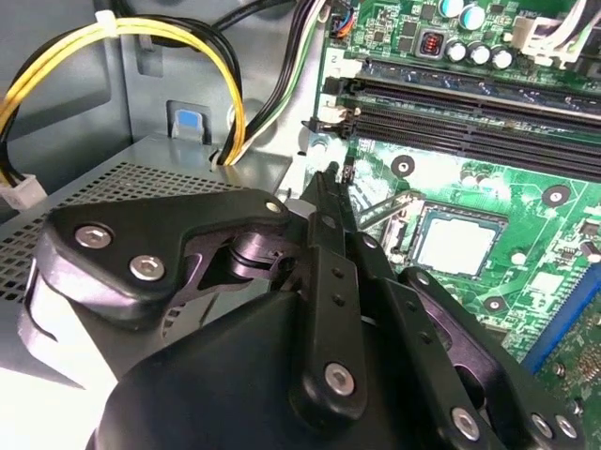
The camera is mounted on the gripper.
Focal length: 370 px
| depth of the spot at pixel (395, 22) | 157 mm |
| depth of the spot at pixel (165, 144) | 208 mm |
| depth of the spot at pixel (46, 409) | 93 mm |
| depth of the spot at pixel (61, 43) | 114 mm |
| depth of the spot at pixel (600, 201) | 178 mm |
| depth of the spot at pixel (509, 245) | 200 mm |
